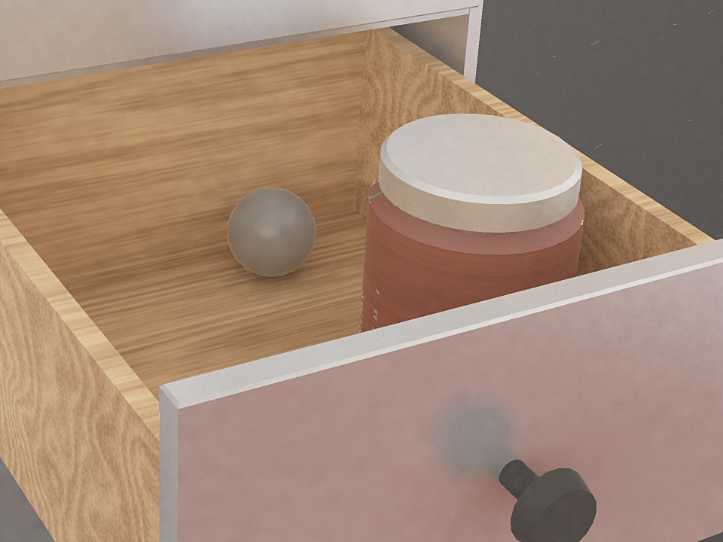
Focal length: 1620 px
The ball at (271, 232) to pixel (169, 71), how far, in inches? Round it.
3 in
Is pixel (250, 460) more remote from the camera than pixel (169, 71)? Answer yes or no.
no
need distance pixel (2, 524) to pixel (462, 298)
Report lengths in inches. Round it.
9 in
please estimate depth for the ball at (271, 232)
Report lengths in inches. Round it.
28 in
Let me know whether pixel (495, 226) is farther from the camera than 10 in. Answer yes or no.
yes
In the actual world, pixel (250, 460) is how far from pixel (172, 21), in inches? Round it.
9 in
Out of pixel (462, 298) and pixel (276, 321), which one is the farther away?
pixel (276, 321)
How much is the distance from pixel (495, 226) to pixel (276, 321), in inches? Round it.
6 in
